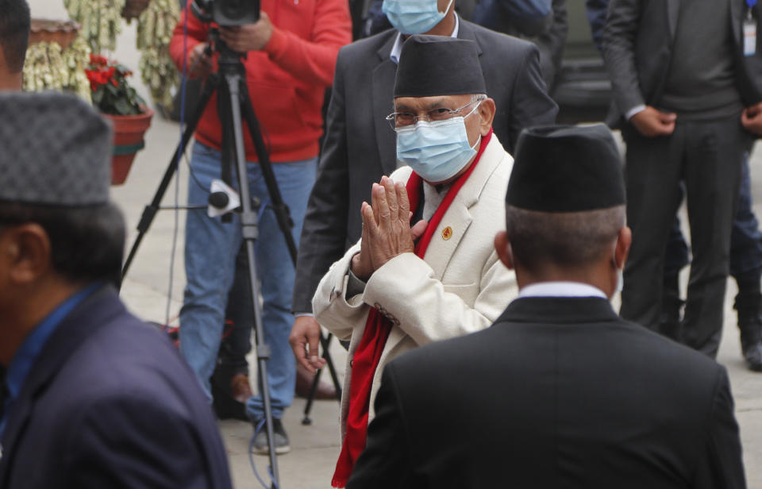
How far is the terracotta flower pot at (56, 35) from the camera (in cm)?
944.1
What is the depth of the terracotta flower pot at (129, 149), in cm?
947.7
